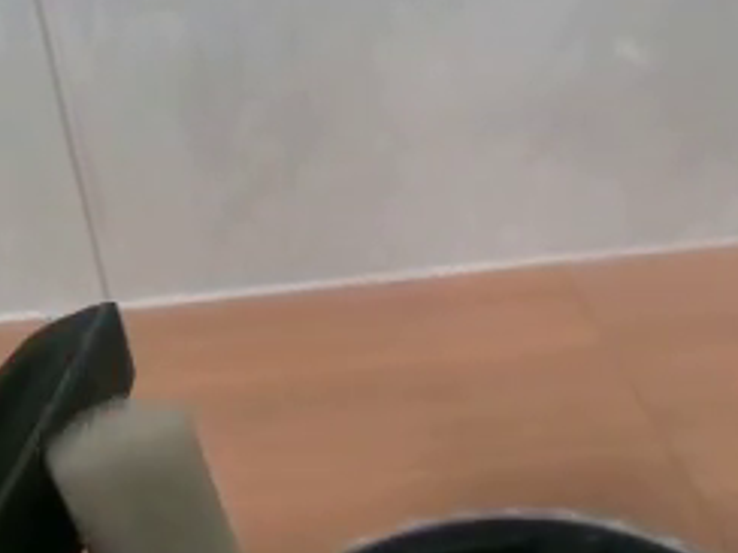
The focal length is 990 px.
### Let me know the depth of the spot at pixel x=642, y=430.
~56.2 cm

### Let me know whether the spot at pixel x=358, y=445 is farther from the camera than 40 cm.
yep

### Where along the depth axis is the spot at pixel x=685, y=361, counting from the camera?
~62.7 cm

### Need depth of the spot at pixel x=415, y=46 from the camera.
~65.6 cm

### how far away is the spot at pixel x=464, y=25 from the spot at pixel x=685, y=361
~26.3 cm

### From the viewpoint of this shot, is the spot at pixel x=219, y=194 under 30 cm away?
nope

